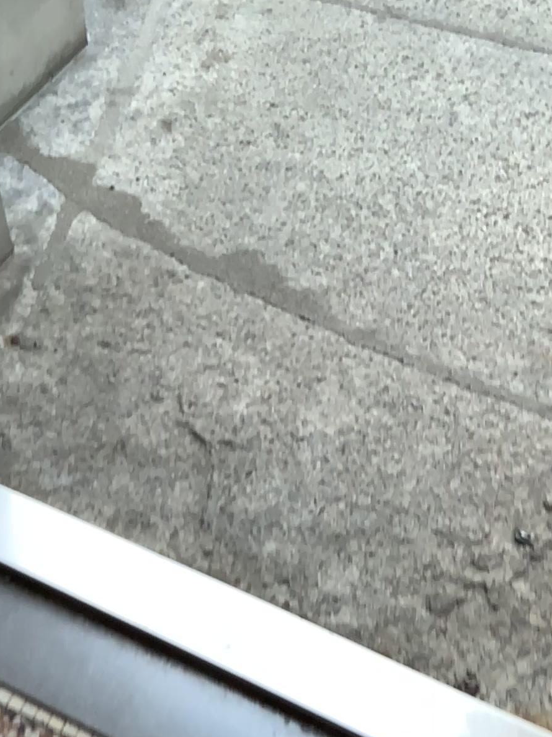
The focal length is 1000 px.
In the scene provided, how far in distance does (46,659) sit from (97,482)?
304 millimetres

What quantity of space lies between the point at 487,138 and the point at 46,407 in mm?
1157

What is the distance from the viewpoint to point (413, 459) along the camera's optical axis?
160 cm

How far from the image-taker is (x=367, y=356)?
1747 millimetres

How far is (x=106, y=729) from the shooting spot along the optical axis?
50.5 inches

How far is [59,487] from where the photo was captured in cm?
155

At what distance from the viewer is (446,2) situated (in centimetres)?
258

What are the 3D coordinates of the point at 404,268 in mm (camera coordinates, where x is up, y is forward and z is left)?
(191, 1910, -244)

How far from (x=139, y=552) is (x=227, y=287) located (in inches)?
23.7

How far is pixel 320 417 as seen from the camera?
64.9 inches

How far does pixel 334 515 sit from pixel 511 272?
0.66 meters

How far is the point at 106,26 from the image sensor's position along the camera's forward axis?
2499 mm

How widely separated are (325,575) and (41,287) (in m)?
0.79

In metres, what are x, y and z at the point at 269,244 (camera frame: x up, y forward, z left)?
(0.24, 1.95, 0.01)

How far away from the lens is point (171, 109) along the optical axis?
225cm

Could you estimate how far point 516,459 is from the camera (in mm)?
1606

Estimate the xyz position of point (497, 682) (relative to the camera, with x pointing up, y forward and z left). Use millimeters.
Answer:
(-419, 1346, -295)
